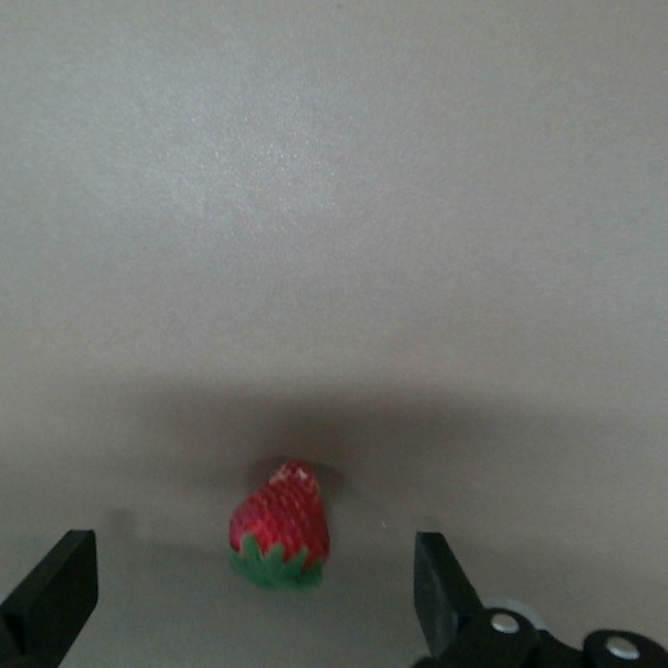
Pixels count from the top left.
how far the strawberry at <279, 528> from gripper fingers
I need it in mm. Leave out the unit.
17
